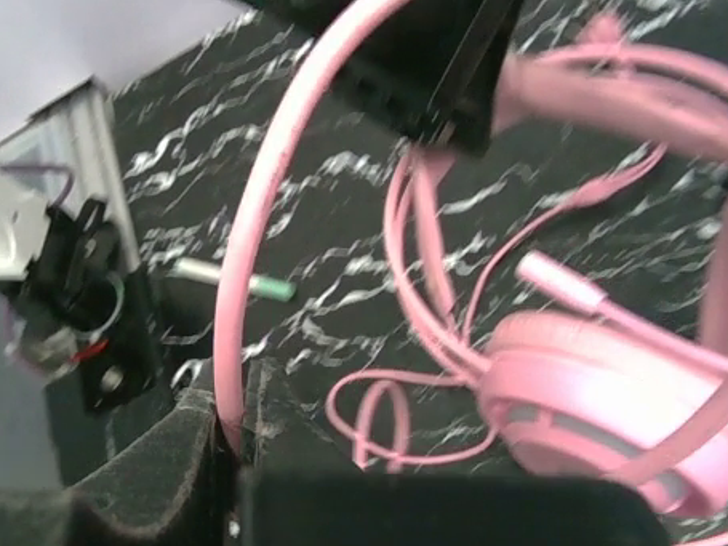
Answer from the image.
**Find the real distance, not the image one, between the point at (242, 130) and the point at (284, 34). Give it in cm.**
11.9

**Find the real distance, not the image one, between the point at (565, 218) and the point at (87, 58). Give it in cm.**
54.7

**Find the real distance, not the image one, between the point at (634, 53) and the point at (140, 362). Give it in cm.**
47.9

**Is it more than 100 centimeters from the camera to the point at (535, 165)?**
nope

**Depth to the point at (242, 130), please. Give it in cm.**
68.0

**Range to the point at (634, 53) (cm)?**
57.6

